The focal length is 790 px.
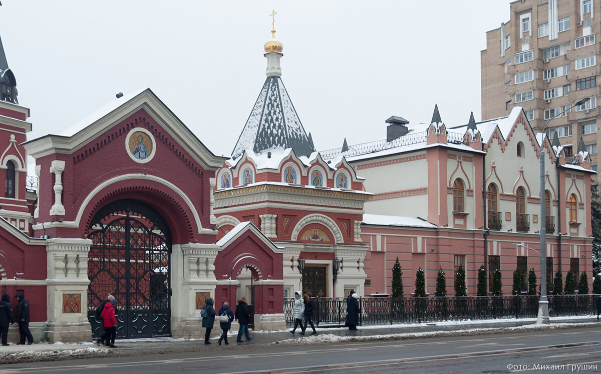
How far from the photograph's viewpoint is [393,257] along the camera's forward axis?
3719 cm

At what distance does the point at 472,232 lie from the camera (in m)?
40.6

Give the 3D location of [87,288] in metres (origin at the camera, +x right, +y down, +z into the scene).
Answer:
(-6.03, 2.89, 22.41)

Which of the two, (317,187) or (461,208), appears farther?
(461,208)

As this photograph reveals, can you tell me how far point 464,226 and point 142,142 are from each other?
21352 millimetres

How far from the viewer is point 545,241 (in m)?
29.7

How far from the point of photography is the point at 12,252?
2111 centimetres

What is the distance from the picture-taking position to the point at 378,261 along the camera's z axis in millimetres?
36719

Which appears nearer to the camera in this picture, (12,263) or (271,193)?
(12,263)

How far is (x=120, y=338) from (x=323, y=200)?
42.2 ft

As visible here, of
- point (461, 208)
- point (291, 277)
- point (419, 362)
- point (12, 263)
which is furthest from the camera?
point (461, 208)

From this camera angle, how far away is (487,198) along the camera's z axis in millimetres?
41469

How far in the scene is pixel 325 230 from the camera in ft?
111

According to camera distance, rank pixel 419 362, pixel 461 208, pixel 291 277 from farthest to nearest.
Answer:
pixel 461 208 → pixel 291 277 → pixel 419 362

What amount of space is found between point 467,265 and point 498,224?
3.13 m

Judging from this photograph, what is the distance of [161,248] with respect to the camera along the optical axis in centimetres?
2459

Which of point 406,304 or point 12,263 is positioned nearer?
point 12,263

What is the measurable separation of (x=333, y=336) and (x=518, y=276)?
20.0m

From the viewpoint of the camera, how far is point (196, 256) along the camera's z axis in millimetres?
24422

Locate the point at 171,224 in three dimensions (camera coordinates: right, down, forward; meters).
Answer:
(-4.04, 1.17, 24.66)

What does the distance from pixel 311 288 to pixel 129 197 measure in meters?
11.9

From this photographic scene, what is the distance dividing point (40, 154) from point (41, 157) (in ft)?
0.28

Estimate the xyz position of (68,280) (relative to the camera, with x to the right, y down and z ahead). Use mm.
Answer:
(-6348, 2574, 21641)
